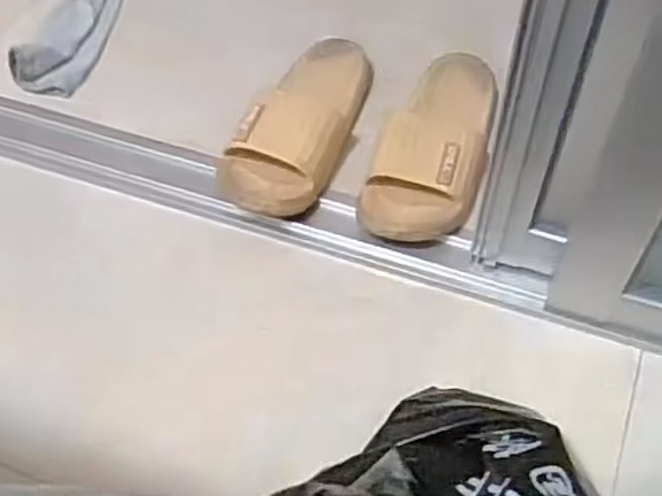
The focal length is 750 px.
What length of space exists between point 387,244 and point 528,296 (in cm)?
15.2

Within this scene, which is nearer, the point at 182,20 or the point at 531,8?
the point at 531,8

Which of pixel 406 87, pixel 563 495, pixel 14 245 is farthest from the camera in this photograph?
pixel 406 87

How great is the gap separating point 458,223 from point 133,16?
51.4 cm

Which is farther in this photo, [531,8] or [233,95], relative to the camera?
[233,95]

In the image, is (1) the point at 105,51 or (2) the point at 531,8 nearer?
(2) the point at 531,8

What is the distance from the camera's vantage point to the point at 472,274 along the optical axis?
72.2 cm

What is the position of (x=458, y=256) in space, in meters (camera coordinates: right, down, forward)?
(0.125, 0.009, 0.723)

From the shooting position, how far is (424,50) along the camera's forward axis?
2.916 feet

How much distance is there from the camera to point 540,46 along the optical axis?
0.500 meters

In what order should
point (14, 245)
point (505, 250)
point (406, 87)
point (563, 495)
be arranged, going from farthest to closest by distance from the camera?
point (406, 87) > point (14, 245) > point (505, 250) > point (563, 495)

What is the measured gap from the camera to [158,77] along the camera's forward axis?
921mm

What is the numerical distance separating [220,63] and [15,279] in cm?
35.5

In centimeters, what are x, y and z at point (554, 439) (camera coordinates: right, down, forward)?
(16.2, 13.9, 52.8)

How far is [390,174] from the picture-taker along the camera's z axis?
743mm

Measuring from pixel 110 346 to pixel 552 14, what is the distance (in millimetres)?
510

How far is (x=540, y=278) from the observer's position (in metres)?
0.683

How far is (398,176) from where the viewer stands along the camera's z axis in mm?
740

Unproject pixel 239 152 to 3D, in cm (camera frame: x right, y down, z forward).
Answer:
(-9.0, -9.4, 75.1)

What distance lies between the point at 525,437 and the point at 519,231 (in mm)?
212

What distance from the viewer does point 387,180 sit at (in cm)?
74.2

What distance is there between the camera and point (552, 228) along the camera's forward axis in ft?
2.114

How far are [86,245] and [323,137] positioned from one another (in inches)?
11.38
